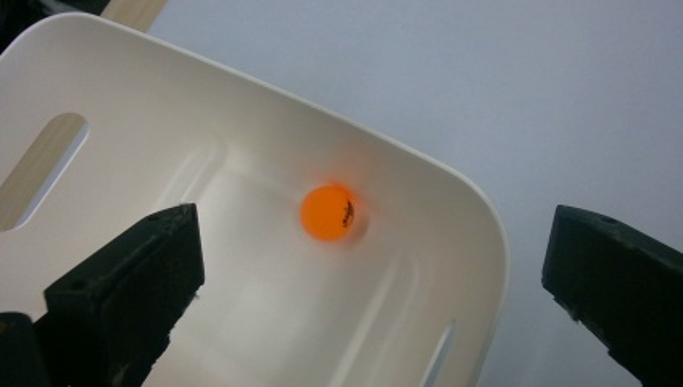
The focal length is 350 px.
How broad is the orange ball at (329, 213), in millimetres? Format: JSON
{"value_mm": 40}
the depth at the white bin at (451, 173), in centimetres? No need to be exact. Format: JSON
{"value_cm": 13}
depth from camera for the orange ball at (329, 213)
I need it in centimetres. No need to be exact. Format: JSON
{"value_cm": 25}
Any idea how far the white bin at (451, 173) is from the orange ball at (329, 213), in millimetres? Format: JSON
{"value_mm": 135}
